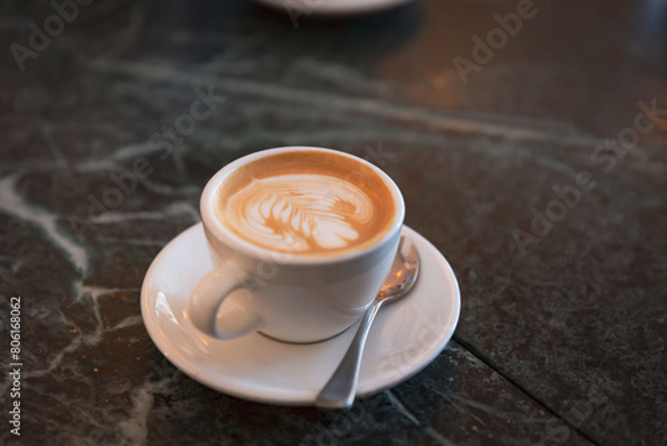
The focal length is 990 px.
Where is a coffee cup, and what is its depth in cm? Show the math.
Position in the image: (294, 243)
Opposite edges: (195, 326), (384, 174)
Span in the image = sqrt((384 - 195)^2 + (326 - 174)^2) = 243 px
Actual span: about 11.5 cm
Distance from the camera = focal length * actual span / span in the image = 990 * 11.5 / 243 = 46.9 cm
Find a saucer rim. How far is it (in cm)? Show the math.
Position in the image: (284, 395)
Opposite edges: (148, 334), (450, 339)
Span in the image = sqrt((450 - 148)^2 + (339 - 334)^2) = 302 px
Actual span: about 13.9 cm
Distance from the camera = focal length * actual span / span in the image = 990 * 13.9 / 302 = 45.6 cm
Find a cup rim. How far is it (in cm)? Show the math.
Position in the image: (288, 255)
Opposite edges: (200, 210), (403, 218)
Span in the image = sqrt((403 - 200)^2 + (218 - 210)^2) = 203 px
Actual span: about 9.3 cm
Distance from the camera = focal length * actual span / span in the image = 990 * 9.3 / 203 = 45.4 cm
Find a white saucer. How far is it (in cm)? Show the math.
Position in the image: (296, 362)
Opposite edges: (147, 327), (451, 335)
Span in the image = sqrt((451 - 147)^2 + (335 - 327)^2) = 304 px
Actual span: about 14.4 cm
Distance from the camera = focal length * actual span / span in the image = 990 * 14.4 / 304 = 46.9 cm
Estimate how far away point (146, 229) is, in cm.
57.3
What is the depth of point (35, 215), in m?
0.579
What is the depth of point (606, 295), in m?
0.535
